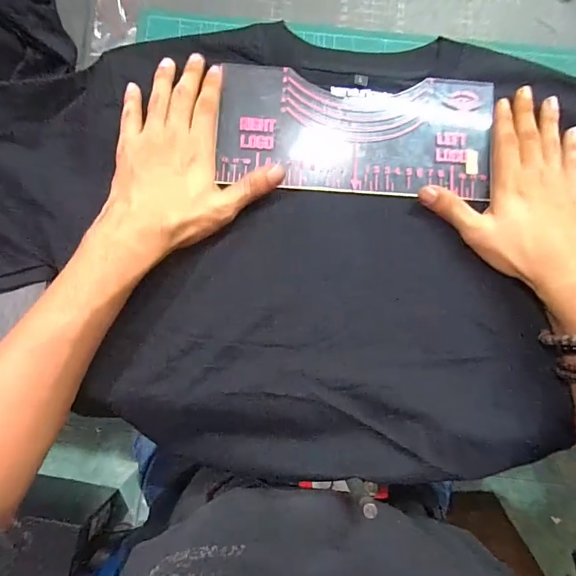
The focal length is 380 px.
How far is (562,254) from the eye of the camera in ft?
0.984

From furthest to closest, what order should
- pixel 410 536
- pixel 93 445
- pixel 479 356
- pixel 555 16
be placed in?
pixel 93 445 > pixel 555 16 > pixel 479 356 > pixel 410 536

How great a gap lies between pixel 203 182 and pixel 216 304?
0.342 ft

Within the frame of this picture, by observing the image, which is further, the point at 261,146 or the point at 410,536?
the point at 261,146

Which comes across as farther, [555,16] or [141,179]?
[555,16]

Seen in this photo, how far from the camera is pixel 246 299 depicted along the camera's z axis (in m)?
0.334

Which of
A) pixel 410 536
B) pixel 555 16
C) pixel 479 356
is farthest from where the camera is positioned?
pixel 555 16

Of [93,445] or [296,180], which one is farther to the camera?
[93,445]

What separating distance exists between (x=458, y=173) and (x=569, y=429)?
9.63 inches

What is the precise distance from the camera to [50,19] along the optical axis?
1.092 ft

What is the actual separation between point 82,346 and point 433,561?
0.296 metres

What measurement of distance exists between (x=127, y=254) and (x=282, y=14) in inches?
11.33

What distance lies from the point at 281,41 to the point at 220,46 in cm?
5.8

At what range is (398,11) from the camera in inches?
14.96

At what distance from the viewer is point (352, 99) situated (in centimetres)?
35.7

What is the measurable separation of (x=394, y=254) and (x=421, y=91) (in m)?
0.159

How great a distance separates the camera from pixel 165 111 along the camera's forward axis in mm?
324

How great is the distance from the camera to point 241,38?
0.362m

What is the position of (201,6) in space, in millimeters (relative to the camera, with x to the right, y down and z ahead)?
(-85, -279, 375)

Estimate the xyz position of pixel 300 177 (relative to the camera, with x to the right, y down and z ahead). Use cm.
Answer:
(1.2, -10.1, 34.5)

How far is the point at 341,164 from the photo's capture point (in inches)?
13.70

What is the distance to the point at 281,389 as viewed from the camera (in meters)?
0.324

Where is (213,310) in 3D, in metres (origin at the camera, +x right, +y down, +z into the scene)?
(-0.065, 0.020, 0.332)
